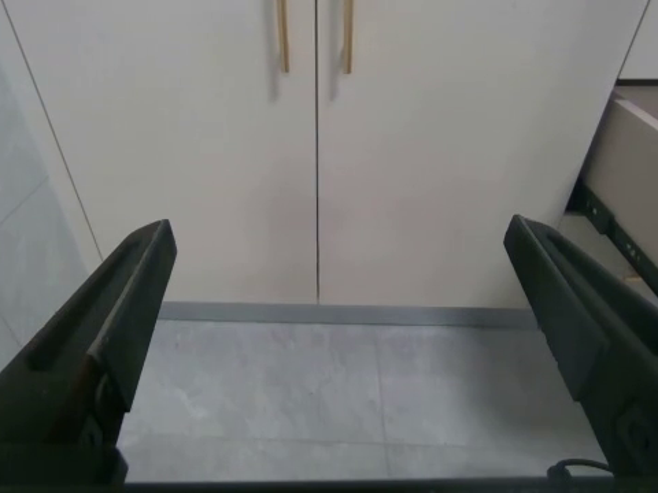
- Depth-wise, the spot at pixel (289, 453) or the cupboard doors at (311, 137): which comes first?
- the cupboard doors at (311, 137)
